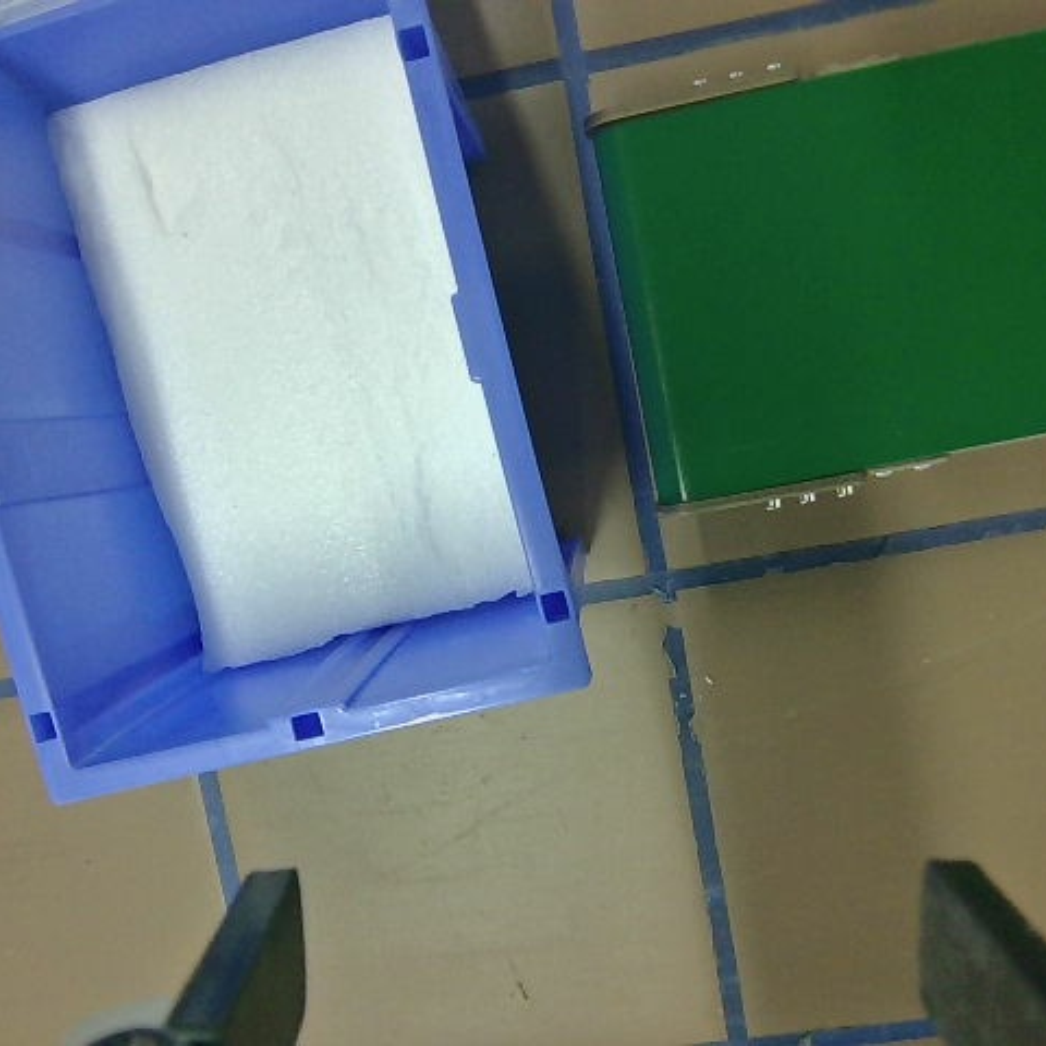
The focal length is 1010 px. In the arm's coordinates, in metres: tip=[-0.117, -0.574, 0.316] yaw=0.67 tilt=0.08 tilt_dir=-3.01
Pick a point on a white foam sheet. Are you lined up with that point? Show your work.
White foam sheet: pixel (249, 190)
Where the gripper would land: (605, 599)
Error right in the picture: about -0.151 m
Error up in the picture: about 0.186 m
Picture right, in the arm's axes = (cos(yaw), sin(yaw)) = (cos(0.67), sin(0.67)) = (0.784, 0.621)
Picture up, in the arm's axes = (-sin(yaw), cos(yaw)) = (-0.621, 0.784)
Move = error right * picture right + error up * picture up = -0.151 * (0.784, 0.621) + 0.186 * (-0.621, 0.784) = (-0.234, 0.052) m
Target = tip + move = (-0.117, -0.574) + (-0.234, 0.052) = (-0.351, -0.522) m
Length of the move = sqrt((-0.234)^2 + 0.052^2) = 0.240 m
Lined up (within 0.02 m)? 0.240 >= 0.02, so no
